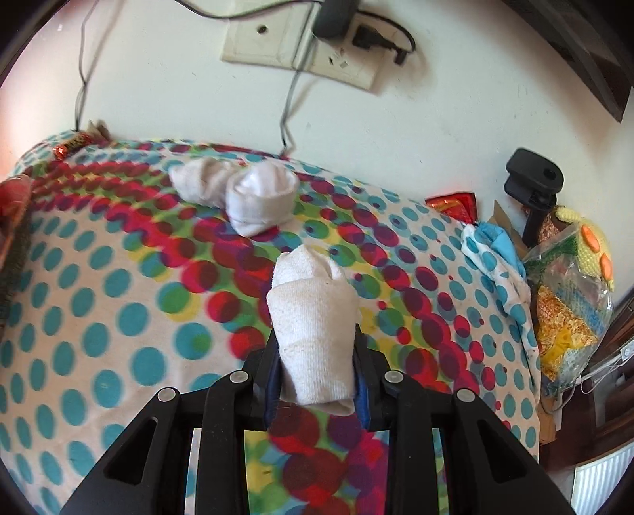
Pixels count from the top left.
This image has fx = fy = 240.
Depth to the dotted cloth, please. In cm, please.
Answer: 12.0 cm
What width must the gripper clear to close on the rolled white sock? In cm, please.
Answer: 3.2 cm
